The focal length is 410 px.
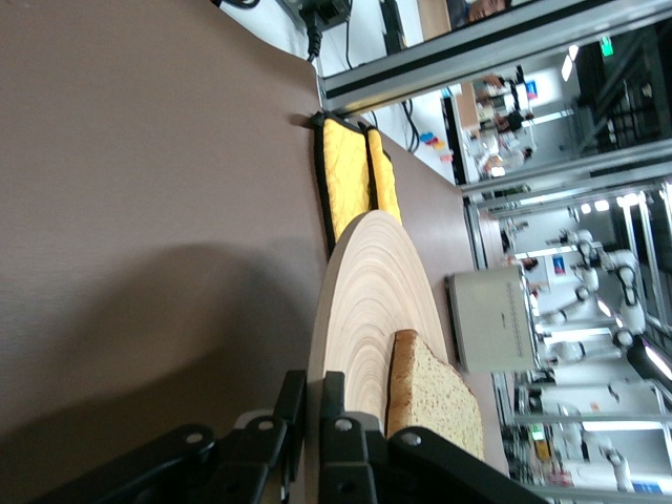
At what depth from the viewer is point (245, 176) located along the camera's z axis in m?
0.31

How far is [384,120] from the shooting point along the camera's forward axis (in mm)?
764

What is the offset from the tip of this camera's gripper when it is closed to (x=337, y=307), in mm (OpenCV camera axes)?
(9, -39, 25)

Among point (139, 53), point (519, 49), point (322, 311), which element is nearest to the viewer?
point (322, 311)

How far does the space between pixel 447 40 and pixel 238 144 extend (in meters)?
0.25

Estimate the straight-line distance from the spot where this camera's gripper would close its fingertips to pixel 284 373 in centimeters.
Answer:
15.5

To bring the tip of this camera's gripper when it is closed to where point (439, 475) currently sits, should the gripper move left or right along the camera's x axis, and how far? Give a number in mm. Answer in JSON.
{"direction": "right", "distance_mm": 34}

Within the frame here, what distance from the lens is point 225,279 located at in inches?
10.61

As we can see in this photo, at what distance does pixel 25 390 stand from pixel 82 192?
0.288 feet

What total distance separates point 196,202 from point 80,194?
0.08 m

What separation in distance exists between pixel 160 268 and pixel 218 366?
72 mm

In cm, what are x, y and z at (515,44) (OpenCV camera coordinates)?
(16.8, -20.2, 38.5)

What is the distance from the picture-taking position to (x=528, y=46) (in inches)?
15.10

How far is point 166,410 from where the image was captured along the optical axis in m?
0.21

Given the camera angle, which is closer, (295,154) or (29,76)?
(29,76)

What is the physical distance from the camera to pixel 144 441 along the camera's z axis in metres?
0.20

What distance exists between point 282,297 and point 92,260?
0.16 meters

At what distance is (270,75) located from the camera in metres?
0.37

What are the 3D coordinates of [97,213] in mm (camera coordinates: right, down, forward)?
(-116, -21, 193)

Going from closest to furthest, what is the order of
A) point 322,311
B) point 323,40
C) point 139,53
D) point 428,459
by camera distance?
1. point 428,459
2. point 322,311
3. point 139,53
4. point 323,40

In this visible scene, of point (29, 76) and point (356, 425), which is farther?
point (29, 76)

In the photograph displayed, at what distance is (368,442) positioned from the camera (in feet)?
0.38

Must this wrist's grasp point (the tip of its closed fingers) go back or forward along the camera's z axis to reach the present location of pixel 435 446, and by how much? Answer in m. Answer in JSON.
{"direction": "back", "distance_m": 0.058}

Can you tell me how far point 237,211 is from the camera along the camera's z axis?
0.963 ft

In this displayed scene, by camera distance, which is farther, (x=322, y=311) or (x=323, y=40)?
(x=323, y=40)

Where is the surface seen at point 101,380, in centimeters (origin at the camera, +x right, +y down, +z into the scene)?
(-10.7, 5.6, 18.2)

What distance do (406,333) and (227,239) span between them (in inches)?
5.40
